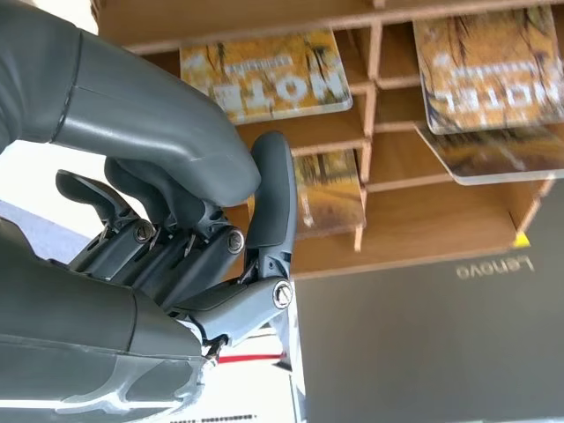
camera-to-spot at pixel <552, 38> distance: 6.0 inches
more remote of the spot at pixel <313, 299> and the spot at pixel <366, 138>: the spot at pixel <313, 299>
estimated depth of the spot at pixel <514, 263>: 13.7 inches
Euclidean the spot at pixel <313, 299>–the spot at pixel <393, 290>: 3.0 inches
